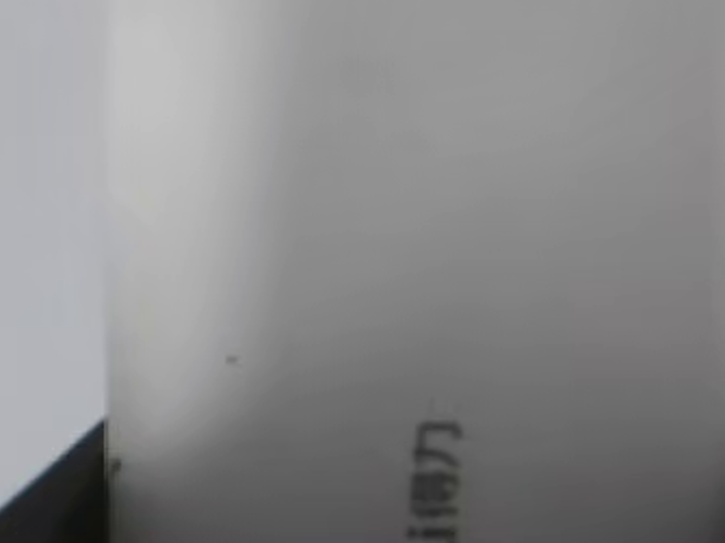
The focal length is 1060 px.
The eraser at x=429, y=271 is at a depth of 101 mm.
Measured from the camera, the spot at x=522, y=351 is 101 mm away.
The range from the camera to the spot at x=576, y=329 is 101 mm.
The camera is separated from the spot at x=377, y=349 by 102 mm.
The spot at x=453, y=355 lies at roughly 102 mm from the camera.
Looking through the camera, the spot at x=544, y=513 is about 103 mm away.
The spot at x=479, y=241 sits 100 mm from the camera.
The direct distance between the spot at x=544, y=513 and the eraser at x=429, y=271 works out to 26 mm.
